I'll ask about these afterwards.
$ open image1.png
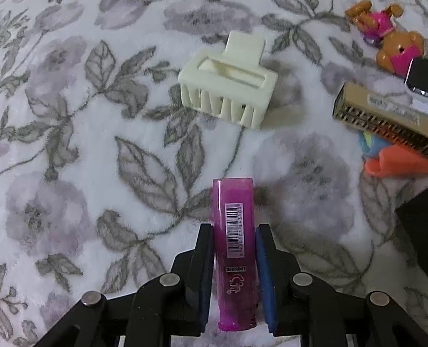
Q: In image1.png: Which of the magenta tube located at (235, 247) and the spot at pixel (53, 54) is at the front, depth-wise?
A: It looks like the magenta tube located at (235, 247) is nearer.
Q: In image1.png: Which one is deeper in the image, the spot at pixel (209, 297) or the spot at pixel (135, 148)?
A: The more distant is the spot at pixel (135, 148).
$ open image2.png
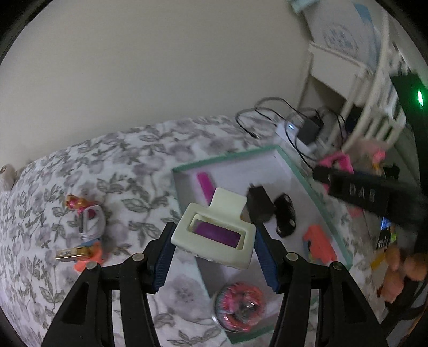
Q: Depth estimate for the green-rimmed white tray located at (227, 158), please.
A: Estimated at 30.7cm.
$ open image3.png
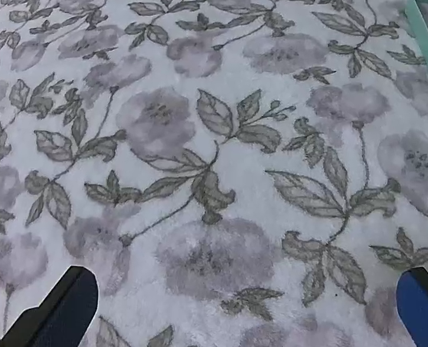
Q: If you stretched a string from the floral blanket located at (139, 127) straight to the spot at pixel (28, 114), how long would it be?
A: ~12.7cm
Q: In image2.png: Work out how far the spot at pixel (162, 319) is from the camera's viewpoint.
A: About 16.0cm.
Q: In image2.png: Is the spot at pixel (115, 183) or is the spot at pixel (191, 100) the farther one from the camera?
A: It would be the spot at pixel (191, 100).
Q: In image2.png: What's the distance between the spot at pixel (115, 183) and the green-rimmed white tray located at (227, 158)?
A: Roughly 22.9cm.
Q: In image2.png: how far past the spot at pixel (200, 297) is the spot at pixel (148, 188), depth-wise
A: Looks like 10.1cm.
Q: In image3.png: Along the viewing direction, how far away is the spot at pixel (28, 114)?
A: That's 31.9cm.
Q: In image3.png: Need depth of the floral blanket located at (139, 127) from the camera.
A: 29.0cm, roughly.
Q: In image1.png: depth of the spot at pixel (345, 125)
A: 15.2cm from the camera.
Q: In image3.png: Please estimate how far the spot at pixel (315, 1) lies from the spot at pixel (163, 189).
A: Best guess: 26.1cm.
